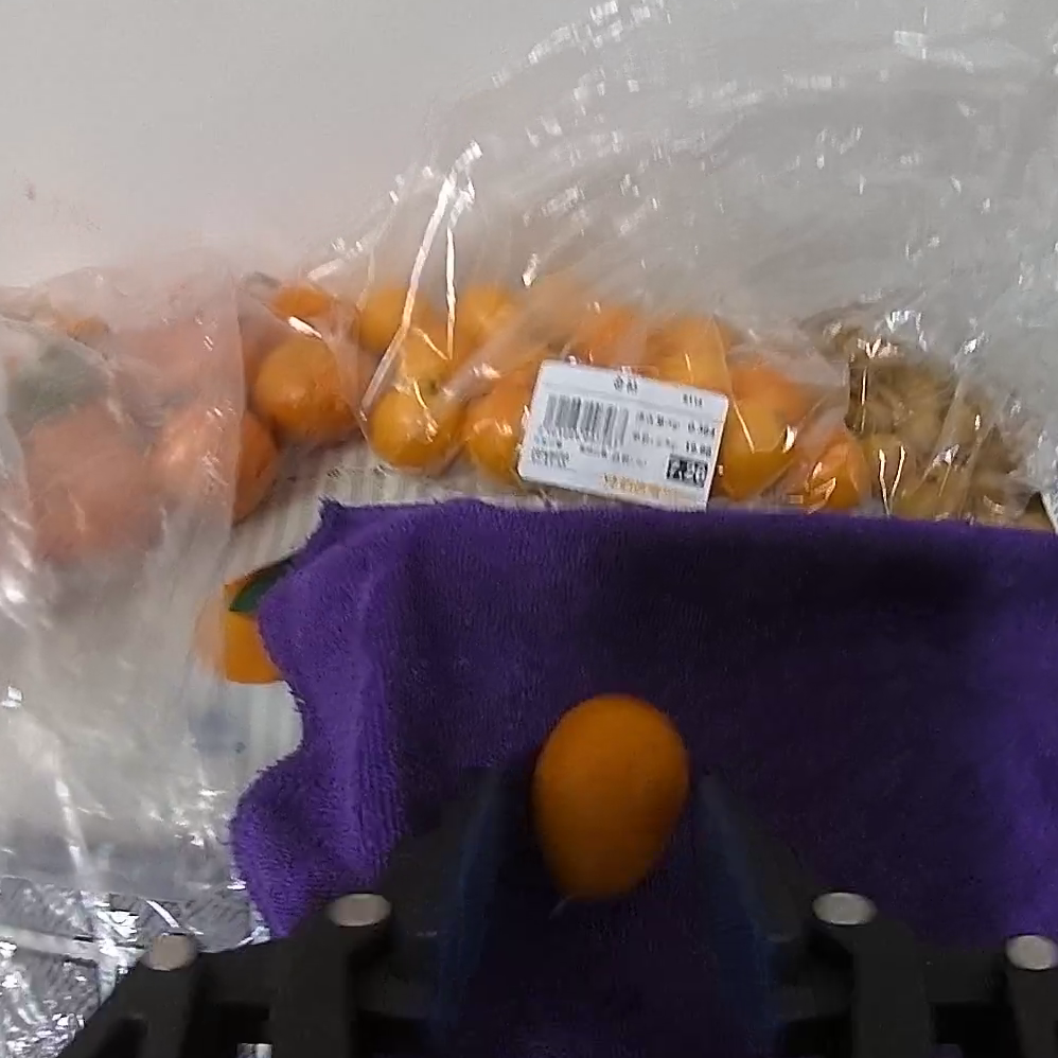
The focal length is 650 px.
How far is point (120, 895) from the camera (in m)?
0.110
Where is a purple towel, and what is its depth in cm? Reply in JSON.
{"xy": [931, 705], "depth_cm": 17.1}
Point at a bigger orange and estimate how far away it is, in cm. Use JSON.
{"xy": [613, 762], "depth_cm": 11.3}
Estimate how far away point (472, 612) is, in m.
0.140
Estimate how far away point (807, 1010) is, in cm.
6.3
